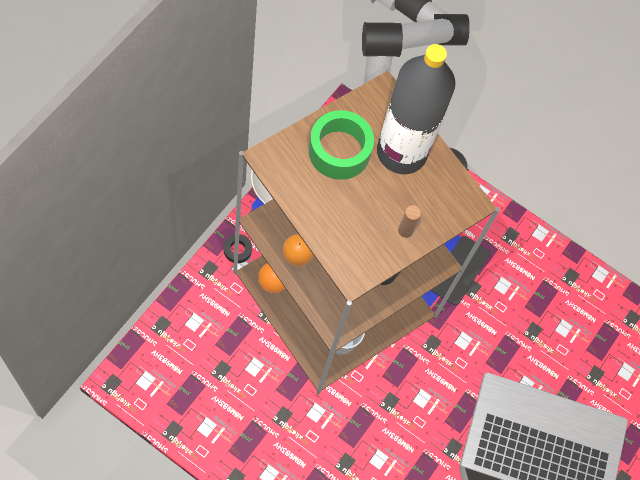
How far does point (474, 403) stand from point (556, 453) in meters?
0.194

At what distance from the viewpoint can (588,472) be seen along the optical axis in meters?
2.264

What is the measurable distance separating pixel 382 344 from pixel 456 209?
0.566 meters

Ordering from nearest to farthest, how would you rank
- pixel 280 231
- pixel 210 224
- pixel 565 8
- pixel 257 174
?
pixel 257 174 < pixel 280 231 < pixel 210 224 < pixel 565 8

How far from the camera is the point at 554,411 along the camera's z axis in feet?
7.571

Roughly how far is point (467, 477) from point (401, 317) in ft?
1.237

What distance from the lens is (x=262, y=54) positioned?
11.974 feet

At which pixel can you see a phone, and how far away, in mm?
(468, 275), 2411 mm

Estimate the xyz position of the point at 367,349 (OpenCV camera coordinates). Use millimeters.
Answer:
(100, 231, 2328)

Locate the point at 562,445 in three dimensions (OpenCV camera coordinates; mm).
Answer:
(500, 424, 2280)

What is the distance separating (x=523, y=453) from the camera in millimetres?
2268

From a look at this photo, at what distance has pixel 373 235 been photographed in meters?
1.817

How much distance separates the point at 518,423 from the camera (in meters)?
2.291

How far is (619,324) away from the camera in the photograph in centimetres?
240.8

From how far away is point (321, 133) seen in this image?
72.83 inches

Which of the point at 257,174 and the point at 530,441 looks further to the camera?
the point at 530,441

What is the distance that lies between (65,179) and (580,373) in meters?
1.151

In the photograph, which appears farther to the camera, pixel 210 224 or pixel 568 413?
pixel 210 224
